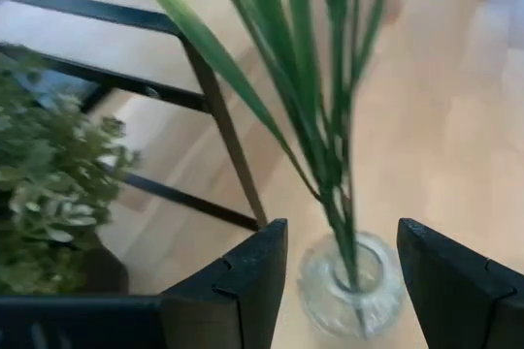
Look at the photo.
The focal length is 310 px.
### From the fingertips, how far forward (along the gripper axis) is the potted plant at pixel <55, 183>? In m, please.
About 0.018 m.

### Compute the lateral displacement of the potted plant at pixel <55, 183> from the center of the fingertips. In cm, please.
Best guess: 11.0 cm left.

